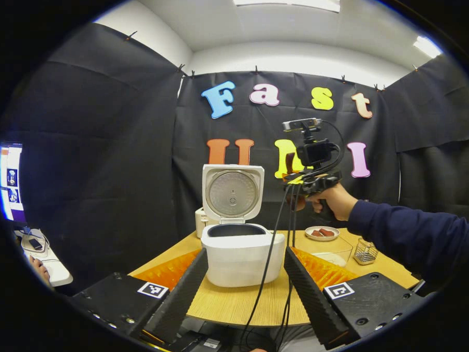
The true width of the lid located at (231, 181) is 22.0 cm.
